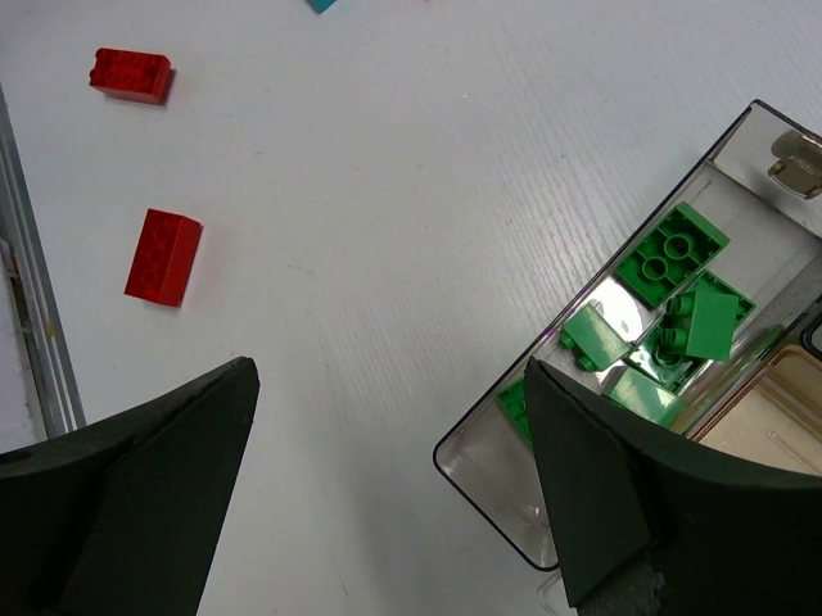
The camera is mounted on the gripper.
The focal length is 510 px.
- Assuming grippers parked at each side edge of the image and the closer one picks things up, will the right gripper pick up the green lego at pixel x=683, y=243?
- yes
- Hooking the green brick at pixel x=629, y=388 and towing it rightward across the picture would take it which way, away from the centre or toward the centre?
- away from the centre
